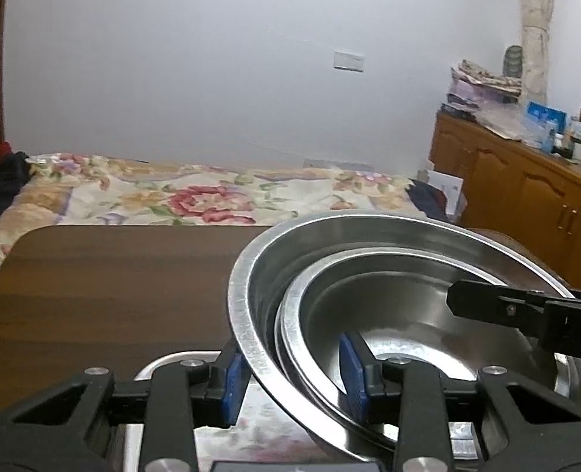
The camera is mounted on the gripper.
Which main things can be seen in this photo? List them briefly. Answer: Black gripper, shiny metal bowl, white plate, dark table, floral cover, wooden cabinet, wall
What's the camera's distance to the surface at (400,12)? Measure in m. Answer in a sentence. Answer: In this image, the depth of the surface at (400,12) is roughly 2.08 m.
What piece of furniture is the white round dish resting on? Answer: A dark wooden table
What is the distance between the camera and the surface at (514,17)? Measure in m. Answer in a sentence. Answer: Seen from the camera, the surface at (514,17) lies at a depth of 2.18 m.
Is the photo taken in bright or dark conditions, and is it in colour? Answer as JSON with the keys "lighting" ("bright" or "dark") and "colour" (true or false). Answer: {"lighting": "bright", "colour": true}
